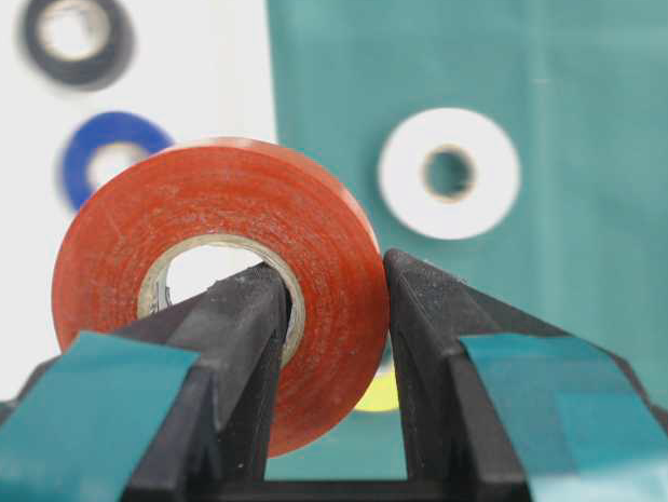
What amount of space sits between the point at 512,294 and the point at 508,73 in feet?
0.442

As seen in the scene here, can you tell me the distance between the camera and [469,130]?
15.87 inches

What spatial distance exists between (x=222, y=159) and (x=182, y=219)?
0.015 meters

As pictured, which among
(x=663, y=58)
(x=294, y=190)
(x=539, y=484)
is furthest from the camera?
(x=663, y=58)

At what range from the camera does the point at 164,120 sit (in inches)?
16.76

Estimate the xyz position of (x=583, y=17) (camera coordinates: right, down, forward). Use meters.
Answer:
(0.151, -0.141, 0.415)

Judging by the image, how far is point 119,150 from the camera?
16.08 inches

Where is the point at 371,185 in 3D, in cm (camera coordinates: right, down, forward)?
(2.3, -4.1, 42.5)

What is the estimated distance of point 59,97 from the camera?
427 millimetres

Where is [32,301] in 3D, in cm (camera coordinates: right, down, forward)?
(-19.1, 3.2, 43.3)

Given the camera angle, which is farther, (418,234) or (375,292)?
(418,234)

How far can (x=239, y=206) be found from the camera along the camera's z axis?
0.138 m

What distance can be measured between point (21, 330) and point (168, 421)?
0.401 m

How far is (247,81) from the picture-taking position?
0.385 metres

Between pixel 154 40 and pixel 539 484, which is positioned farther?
pixel 154 40

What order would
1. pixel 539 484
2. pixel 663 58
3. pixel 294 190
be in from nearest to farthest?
pixel 539 484 < pixel 294 190 < pixel 663 58

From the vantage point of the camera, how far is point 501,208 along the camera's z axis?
40.5 cm

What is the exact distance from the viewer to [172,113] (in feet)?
1.396

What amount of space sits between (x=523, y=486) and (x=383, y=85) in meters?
0.374

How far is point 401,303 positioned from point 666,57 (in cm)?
36.4

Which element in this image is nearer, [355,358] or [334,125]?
[355,358]

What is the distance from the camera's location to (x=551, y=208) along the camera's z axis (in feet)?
1.381

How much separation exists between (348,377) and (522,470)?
84mm
